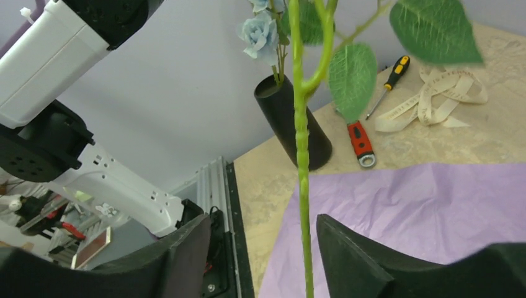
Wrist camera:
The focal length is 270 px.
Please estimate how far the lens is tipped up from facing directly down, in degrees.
53
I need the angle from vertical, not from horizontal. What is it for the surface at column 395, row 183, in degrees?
84
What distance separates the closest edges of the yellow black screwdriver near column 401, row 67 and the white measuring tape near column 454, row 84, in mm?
40
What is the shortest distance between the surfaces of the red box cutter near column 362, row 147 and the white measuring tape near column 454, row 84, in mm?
22
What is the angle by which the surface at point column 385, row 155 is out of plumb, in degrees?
90
